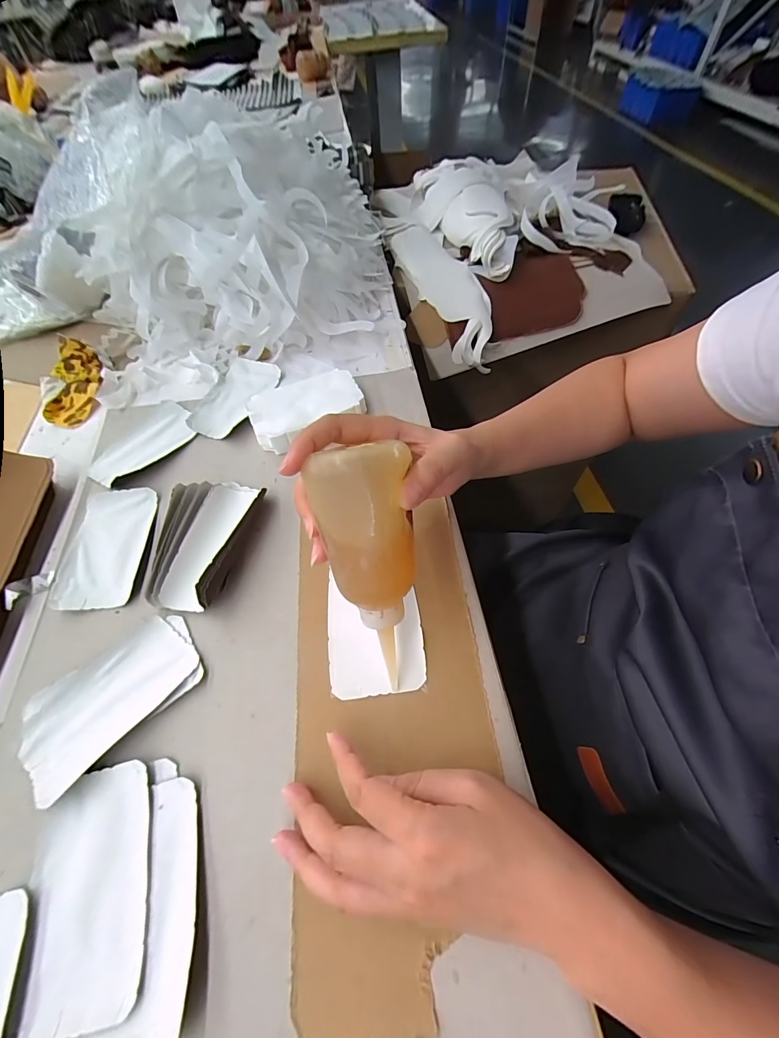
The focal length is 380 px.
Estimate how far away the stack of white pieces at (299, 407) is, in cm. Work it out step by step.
Edge pixels: (254, 432), (355, 381)
Physical size ≈ 12.3 cm
Size in pixels = √((355 − 254)² + (432 − 381)²) = 113 px
Distance from the camera = focal length × physical size / size in pixels = 380 × 12.3 / 113 = 41.4 cm
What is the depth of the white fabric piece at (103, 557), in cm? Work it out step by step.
Edge pixels: (123, 489), (84, 611)
Physical size ≈ 11.7 cm
Size in pixels = √((123 − 84)² + (611 − 489)²) = 128 px
Distance from the camera = focal length × physical size / size in pixels = 380 × 11.7 / 128 = 34.7 cm
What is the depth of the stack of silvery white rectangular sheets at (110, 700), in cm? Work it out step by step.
Edge pixels: (23, 768), (186, 626)
Physical size ≈ 15.7 cm
Size in pixels = √((186 − 23)² + (768 − 626)²) = 216 px
Distance from the camera = focal length × physical size / size in pixels = 380 × 15.7 / 216 = 27.6 cm
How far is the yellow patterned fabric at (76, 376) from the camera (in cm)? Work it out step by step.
Edge pixels: (85, 343), (65, 428)
Physical size ≈ 10.4 cm
Size in pixels = √((85 − 65)² + (428 − 343)²) = 87 px
Distance from the camera = focal length × physical size / size in pixels = 380 × 10.4 / 87 = 45.4 cm
